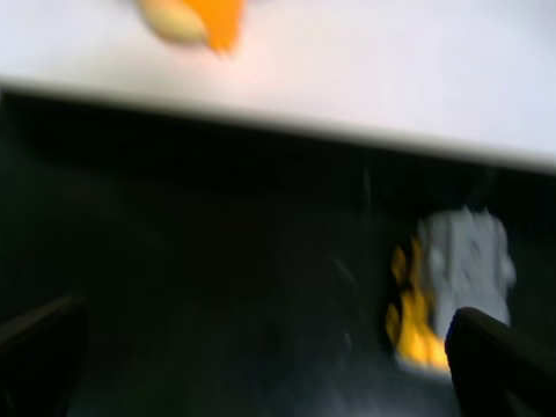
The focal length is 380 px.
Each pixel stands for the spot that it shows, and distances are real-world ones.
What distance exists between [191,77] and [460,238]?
19.6cm

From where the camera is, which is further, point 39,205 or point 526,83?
point 39,205

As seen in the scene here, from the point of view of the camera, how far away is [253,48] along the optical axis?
248 mm

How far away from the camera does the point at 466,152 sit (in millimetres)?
235

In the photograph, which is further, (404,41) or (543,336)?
(543,336)

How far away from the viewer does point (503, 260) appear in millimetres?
235

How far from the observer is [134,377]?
0.27m

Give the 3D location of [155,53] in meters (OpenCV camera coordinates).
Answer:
(-0.082, -0.104, 0.247)

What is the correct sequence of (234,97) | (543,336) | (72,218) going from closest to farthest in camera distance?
(234,97)
(543,336)
(72,218)

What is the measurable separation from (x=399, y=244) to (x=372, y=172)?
0.212ft

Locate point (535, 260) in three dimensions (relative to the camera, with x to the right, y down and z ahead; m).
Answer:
(0.196, 0.040, 0.301)

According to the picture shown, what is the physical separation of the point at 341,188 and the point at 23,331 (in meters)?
0.27

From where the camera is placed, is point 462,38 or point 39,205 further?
point 39,205

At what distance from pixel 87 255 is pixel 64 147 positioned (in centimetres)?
10.8

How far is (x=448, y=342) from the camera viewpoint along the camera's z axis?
101 mm

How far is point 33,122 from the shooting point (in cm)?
34.0

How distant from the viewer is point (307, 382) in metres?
0.27

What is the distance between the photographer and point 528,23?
0.835ft

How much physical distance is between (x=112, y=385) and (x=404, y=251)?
0.801 feet

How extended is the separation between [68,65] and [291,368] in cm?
26.5

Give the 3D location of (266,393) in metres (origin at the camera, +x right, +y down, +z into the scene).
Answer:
(-0.008, 0.133, 0.268)

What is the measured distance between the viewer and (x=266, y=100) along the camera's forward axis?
23.6cm

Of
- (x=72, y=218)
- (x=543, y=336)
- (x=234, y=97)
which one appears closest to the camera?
(x=234, y=97)
